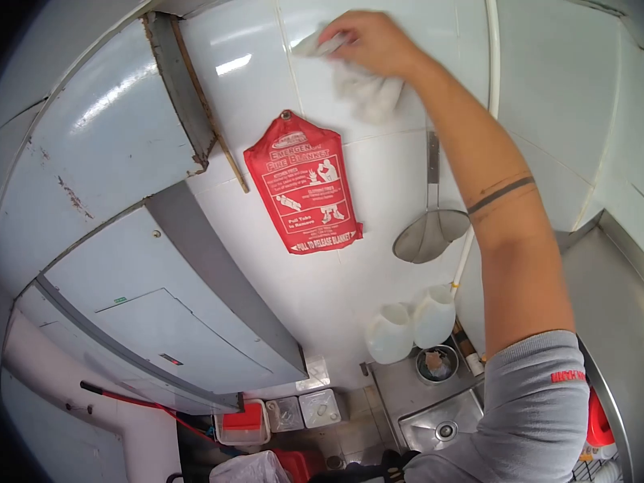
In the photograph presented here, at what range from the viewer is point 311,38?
26.2cm

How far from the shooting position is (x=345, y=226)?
47.5cm

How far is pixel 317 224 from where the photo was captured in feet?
1.523

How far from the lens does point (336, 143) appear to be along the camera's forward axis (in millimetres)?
372

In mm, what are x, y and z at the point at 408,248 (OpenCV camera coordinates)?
(205, 16, 566)

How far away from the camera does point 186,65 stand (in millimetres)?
228

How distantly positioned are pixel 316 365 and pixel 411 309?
94.6 centimetres

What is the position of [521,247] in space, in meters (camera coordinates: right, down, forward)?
(0.183, 0.006, 0.175)

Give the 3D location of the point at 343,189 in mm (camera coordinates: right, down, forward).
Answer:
(36, -91, 425)

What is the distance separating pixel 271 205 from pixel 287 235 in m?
0.073

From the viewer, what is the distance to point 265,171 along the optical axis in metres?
0.382

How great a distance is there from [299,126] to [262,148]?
6.6 centimetres

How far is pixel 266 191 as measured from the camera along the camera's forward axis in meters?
0.410

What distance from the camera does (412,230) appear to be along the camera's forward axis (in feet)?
1.722

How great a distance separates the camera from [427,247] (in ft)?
1.859
